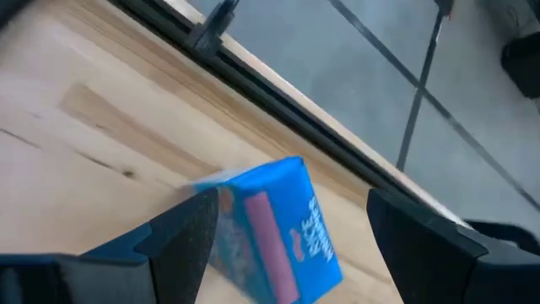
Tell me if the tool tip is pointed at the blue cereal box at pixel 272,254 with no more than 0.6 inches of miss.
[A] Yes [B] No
B
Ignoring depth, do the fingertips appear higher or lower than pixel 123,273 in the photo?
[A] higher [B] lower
A
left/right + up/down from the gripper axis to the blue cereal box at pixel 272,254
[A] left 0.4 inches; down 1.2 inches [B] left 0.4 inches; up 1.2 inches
A
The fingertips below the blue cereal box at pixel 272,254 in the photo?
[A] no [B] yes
A
